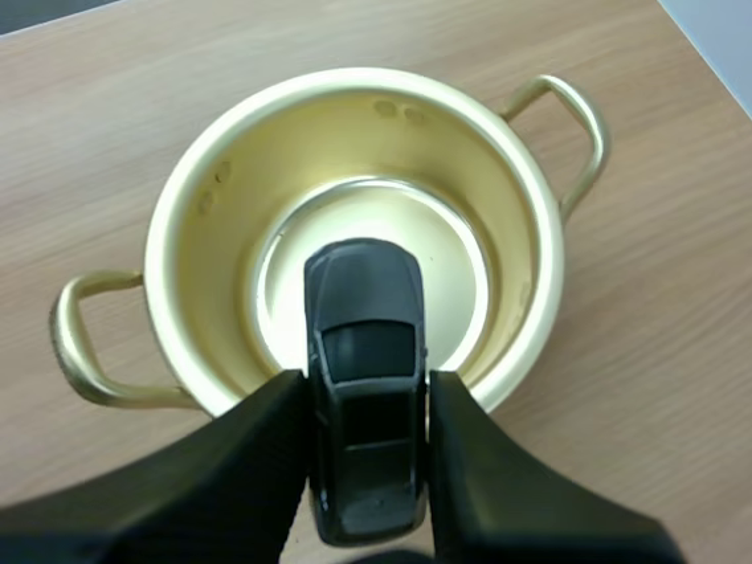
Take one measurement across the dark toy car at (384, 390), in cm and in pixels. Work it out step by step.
Physical size ≈ 2.4 cm
Edges: (312, 394), (425, 389)
Size in the image = sqrt((425 - 312)^2 + (394 - 389)^2) = 113 px
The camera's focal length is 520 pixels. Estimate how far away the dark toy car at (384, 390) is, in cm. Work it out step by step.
Depth = focal length * physical size / size in the image = 520 * 2.4 / 113 = 11.0 cm
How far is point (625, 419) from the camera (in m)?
0.248
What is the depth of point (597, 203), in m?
0.289
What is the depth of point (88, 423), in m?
0.244
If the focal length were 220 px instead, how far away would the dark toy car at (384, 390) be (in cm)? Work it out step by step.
Depth = focal length * physical size / size in the image = 220 * 2.4 / 113 = 4.7 cm
